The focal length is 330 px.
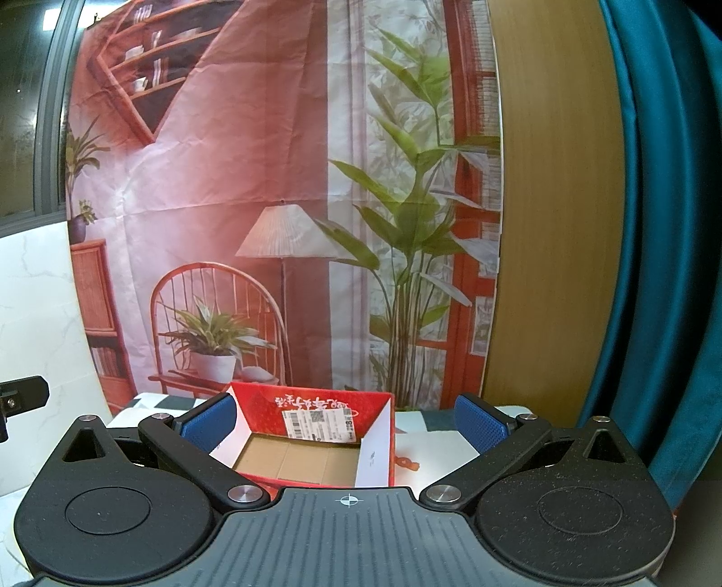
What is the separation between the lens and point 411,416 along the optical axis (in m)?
0.729

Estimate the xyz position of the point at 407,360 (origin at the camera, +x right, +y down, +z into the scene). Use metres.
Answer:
(0.156, 0.114, 0.829)

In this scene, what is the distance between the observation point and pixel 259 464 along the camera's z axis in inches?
22.51

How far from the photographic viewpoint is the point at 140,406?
735mm

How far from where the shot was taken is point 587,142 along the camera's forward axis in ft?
1.791

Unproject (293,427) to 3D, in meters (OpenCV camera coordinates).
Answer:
(-0.099, 0.218, 0.624)

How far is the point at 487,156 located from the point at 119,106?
3.302 feet

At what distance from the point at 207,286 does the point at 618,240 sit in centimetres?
103.0

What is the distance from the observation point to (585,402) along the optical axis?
60.5cm

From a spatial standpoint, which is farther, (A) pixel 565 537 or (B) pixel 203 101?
(B) pixel 203 101

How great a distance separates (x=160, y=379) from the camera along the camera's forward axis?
94.0cm

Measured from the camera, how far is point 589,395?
0.587 meters

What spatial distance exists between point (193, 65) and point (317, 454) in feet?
3.186

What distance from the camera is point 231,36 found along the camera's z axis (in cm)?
60.2

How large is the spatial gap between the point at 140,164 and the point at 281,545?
984 millimetres

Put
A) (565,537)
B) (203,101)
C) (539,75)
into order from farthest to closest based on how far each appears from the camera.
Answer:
(203,101) → (539,75) → (565,537)
